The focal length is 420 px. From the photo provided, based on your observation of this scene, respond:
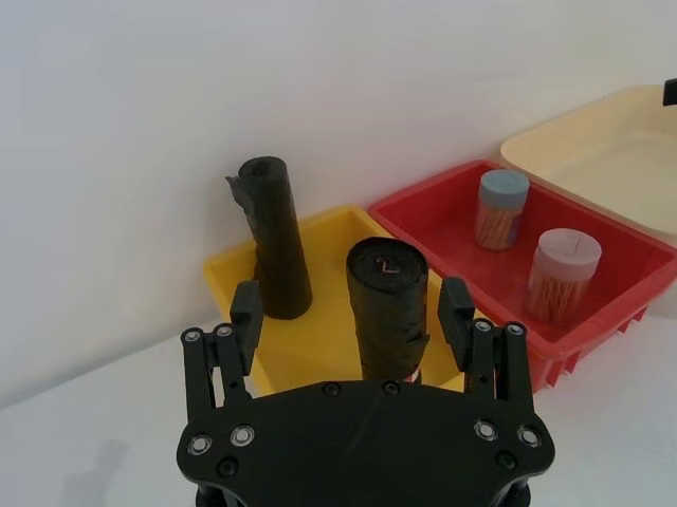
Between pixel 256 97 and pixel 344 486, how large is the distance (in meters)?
0.316

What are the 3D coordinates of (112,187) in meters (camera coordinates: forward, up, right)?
(0.313, 0.051, -0.171)

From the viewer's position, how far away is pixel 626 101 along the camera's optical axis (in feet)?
2.020

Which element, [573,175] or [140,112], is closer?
[140,112]

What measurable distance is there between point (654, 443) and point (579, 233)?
0.173 meters

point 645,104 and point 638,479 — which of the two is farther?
point 645,104

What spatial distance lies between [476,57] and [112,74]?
361 millimetres

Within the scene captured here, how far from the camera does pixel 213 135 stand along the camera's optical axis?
338 millimetres

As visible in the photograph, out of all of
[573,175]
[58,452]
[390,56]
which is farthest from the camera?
[573,175]

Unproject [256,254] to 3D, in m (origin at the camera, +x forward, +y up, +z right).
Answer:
(0.401, 0.001, -0.078)

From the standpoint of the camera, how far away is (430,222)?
511 millimetres

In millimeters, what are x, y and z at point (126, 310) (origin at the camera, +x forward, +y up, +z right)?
(380, -51, -194)

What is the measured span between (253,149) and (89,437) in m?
0.280

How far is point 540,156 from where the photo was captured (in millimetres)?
583

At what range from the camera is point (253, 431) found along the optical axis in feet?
0.356

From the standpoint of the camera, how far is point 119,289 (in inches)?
14.31

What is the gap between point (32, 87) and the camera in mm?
259

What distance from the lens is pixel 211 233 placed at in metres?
0.390

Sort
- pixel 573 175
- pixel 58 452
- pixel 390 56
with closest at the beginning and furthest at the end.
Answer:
1. pixel 58 452
2. pixel 390 56
3. pixel 573 175

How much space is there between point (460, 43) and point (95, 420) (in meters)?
0.501

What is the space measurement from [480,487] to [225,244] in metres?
0.340

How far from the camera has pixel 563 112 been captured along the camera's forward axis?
0.573 m

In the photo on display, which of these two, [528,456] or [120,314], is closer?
[528,456]
